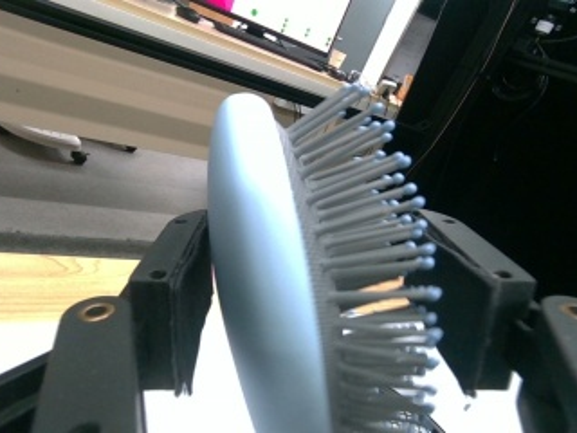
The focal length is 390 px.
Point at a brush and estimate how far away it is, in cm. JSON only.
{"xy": [318, 231], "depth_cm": 7.4}
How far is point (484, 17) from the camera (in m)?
1.159
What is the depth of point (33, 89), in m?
1.089
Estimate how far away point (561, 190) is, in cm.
112.6
